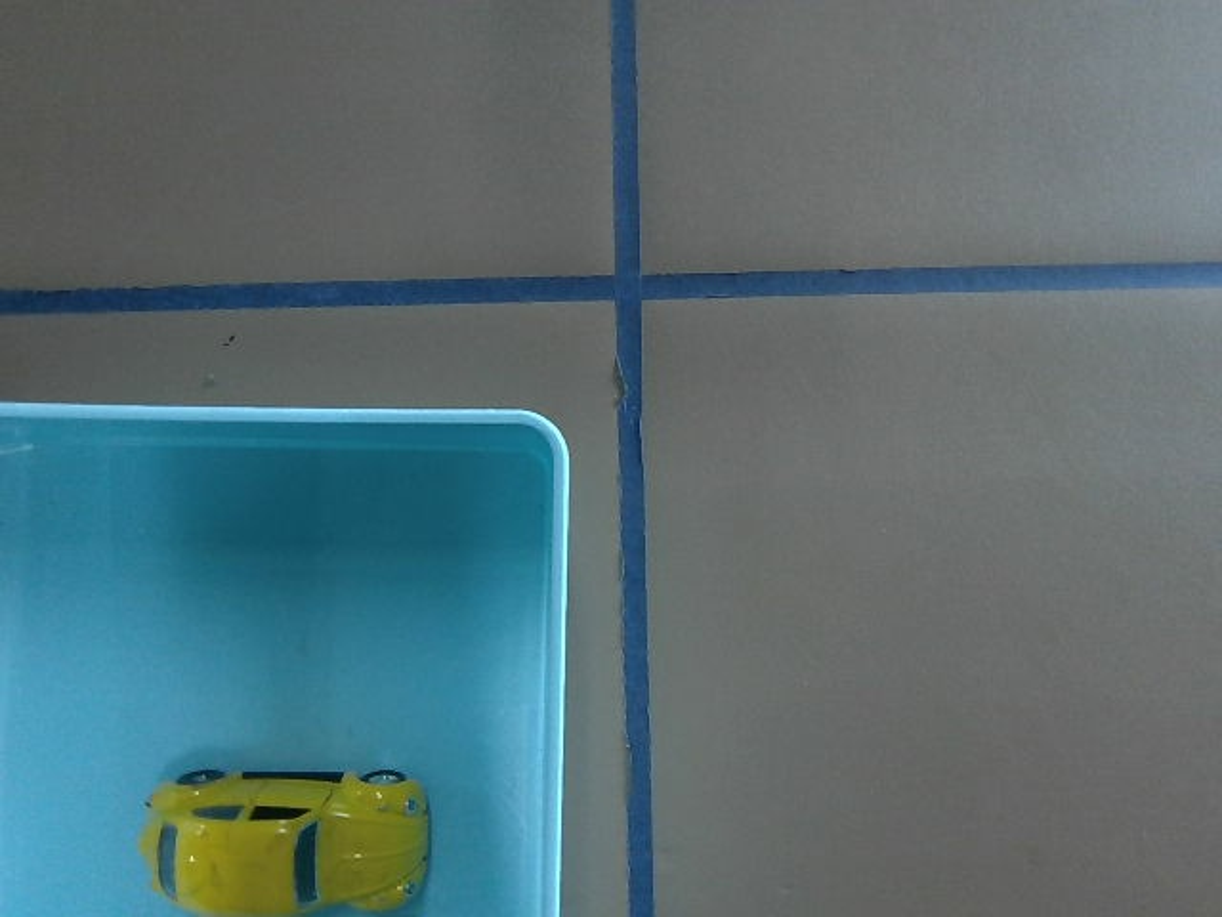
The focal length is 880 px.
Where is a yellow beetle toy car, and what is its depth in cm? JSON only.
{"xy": [287, 839], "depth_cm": 31.5}
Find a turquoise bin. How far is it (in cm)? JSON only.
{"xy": [560, 669], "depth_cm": 35.5}
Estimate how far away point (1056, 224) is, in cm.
35.8
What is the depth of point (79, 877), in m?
0.35
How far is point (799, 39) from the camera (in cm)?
35.8
